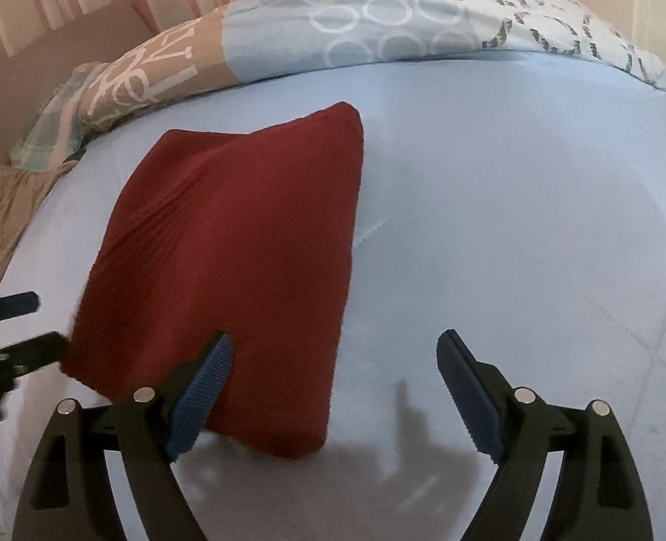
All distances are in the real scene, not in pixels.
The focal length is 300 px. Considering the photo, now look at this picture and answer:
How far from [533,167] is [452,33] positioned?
1.194 feet

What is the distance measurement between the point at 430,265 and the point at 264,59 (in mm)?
523

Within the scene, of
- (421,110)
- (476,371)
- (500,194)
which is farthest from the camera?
(421,110)

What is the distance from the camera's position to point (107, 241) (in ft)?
0.58

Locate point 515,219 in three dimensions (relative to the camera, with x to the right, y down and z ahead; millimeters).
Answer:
(149, -39, 210)

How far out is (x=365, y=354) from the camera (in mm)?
177

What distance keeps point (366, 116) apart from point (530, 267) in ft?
0.88

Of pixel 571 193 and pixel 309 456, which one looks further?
pixel 571 193

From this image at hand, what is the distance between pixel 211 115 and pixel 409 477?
57.2 cm

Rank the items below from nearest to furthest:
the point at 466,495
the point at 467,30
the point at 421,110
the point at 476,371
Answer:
the point at 476,371 < the point at 466,495 < the point at 421,110 < the point at 467,30

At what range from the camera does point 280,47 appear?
0.45m

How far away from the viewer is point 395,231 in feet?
0.74

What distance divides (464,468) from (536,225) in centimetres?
18.9

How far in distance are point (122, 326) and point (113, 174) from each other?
17.15 inches

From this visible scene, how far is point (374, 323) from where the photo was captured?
7.38 inches

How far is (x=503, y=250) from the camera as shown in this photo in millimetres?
197

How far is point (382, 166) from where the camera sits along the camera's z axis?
27.4cm

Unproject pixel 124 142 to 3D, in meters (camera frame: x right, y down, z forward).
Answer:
(-0.480, -0.287, 0.521)

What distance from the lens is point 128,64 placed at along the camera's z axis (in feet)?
1.65

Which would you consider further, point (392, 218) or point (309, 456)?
point (392, 218)

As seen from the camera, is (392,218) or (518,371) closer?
(518,371)

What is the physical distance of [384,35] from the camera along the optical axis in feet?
1.36

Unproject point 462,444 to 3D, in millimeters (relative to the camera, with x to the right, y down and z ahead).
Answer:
(70, 96, 133)
